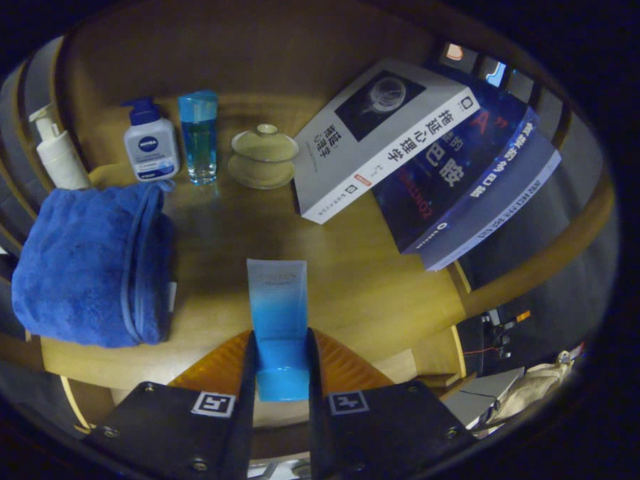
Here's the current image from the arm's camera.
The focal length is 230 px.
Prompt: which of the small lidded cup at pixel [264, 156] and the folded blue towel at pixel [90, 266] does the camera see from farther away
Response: The small lidded cup

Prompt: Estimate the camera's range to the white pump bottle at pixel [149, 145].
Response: 7.7 inches

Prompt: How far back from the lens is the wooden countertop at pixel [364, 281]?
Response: 10.0 inches

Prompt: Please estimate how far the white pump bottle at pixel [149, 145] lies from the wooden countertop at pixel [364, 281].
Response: 12.2 inches

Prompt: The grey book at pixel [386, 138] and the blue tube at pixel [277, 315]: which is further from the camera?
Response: The grey book

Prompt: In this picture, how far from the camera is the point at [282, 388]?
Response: 4.5 inches

